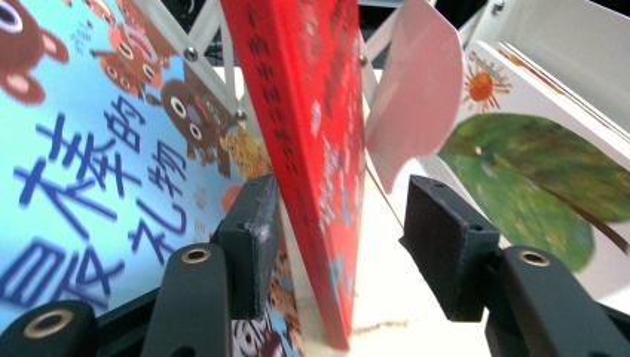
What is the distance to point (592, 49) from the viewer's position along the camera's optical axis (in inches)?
7.50

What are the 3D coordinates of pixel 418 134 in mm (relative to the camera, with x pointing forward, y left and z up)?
(215, -70, 29)

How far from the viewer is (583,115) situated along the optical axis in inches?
7.17

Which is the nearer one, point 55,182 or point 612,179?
point 55,182

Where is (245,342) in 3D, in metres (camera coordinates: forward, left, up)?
(0.138, 0.029, -0.071)

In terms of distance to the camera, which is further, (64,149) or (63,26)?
(63,26)

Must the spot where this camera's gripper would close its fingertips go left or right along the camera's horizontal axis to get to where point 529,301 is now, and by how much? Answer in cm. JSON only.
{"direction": "right", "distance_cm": 2.6}

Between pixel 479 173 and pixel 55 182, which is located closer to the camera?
pixel 55 182

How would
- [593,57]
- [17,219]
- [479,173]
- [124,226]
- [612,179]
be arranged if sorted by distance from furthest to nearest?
1. [479,173]
2. [593,57]
3. [612,179]
4. [124,226]
5. [17,219]

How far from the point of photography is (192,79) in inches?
8.33

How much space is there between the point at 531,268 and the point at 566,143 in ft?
0.546

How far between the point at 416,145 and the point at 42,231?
198 millimetres

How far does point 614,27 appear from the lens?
18.0 centimetres

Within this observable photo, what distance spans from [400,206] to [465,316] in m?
0.211

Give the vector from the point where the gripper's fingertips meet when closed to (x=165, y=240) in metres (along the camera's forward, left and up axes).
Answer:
(0.014, 0.069, -0.018)

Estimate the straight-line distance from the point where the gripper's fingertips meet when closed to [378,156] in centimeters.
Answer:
17.4

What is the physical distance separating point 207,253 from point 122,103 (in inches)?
4.04

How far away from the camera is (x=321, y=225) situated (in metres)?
0.096

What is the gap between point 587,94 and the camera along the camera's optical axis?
19.6 centimetres

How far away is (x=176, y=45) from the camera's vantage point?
0.203 m

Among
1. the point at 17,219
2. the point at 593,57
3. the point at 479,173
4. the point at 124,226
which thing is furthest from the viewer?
the point at 479,173

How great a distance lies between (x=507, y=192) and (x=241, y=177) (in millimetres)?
190

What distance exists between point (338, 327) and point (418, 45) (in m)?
0.174

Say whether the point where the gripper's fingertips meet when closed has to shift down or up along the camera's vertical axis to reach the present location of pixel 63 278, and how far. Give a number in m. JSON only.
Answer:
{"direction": "down", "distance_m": 0.020}

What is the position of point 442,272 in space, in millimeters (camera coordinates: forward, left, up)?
(83, -33, -24)

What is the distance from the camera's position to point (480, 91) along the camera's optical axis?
237 millimetres

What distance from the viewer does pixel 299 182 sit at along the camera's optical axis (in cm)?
8.7
